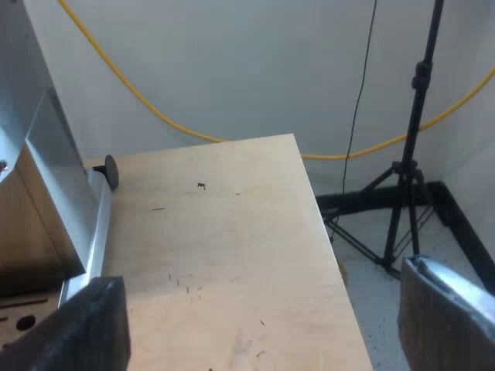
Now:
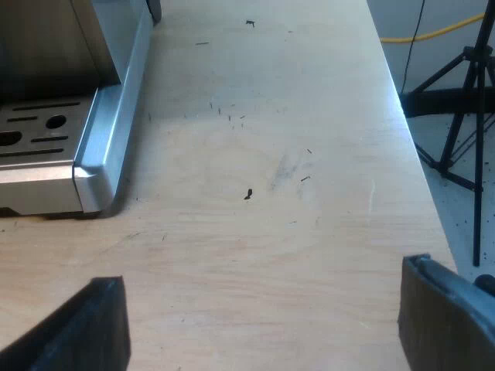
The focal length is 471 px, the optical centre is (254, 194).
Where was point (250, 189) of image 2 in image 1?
[210, 369]
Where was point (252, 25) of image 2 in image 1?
[203, 187]
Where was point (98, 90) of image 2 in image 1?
[64, 282]
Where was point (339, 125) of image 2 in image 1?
[287, 293]
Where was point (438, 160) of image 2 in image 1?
[381, 256]
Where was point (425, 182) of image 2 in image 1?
[365, 352]
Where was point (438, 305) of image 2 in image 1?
on the gripper
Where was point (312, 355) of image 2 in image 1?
out of view
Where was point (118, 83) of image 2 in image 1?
[83, 273]
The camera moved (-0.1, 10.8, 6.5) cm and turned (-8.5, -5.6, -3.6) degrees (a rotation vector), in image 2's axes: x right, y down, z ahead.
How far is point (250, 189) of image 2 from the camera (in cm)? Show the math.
Match in image 1: (210, 369)
Lens distortion: small
Without the rotation = (210, 369) rotated by (8.5, 5.6, 3.6) degrees = (249, 291)
Disparity in y = 291 - 189 = 102 px
Pixels from centre = 291 - 194 = 97 px
Depth = (focal length × move down - pixels from centre × move ahead) / disparity = (471 × 10.8 - 97 × 6.5) / 102 = (5086.8 - 630.5) / 102 = 4456.3 / 102 = 43.7 cm
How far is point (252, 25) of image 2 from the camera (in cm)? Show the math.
Match in image 1: (203, 187)
Lens distortion: small
Without the rotation = (203, 187) rotated by (8.5, 5.6, 3.6) degrees = (252, 115)
Disparity in y = 115 - 25 = 90 px
Pixels from centre = 115 - 194 = -79 px
Depth = (focal length × move down - pixels from centre × move ahead) / disparity = (471 × 10.8 - (-79) × 6.5) / 90 = (5086.8 - (-513.5)) / 90 = 5600.3 / 90 = 62.2 cm
